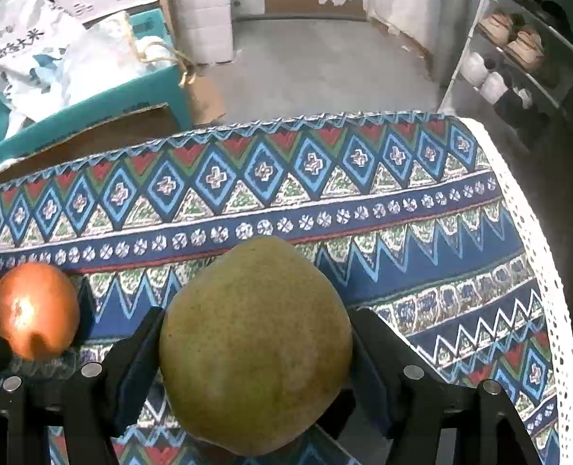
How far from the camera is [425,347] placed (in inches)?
6.61

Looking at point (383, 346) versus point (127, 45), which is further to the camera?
point (127, 45)

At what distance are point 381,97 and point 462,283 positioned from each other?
90.6 centimetres

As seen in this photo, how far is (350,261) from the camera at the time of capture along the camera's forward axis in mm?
196

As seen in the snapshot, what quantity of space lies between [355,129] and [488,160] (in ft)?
0.432

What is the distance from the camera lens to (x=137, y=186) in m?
0.192

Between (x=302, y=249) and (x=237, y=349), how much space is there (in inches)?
4.99

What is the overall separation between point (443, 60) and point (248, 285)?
1284 millimetres

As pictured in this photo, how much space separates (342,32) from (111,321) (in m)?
1.499

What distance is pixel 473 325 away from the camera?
0.169 m

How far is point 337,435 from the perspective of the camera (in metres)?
0.136

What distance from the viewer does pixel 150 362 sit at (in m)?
0.082

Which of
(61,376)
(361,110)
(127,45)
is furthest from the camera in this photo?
(361,110)

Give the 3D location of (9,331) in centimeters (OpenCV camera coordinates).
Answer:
(-16.1, 5.9, 10.7)

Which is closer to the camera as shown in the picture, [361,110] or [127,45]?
[127,45]

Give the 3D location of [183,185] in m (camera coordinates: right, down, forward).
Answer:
(-0.073, -0.035, 0.199)

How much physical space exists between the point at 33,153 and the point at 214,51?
805 millimetres

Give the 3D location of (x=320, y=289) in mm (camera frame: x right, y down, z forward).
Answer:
(11, 18, 93)

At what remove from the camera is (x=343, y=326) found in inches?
3.53

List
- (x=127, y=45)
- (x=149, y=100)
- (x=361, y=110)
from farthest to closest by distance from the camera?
(x=361, y=110) > (x=149, y=100) > (x=127, y=45)

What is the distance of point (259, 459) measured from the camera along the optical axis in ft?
0.441

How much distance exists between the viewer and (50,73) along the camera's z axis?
288 mm
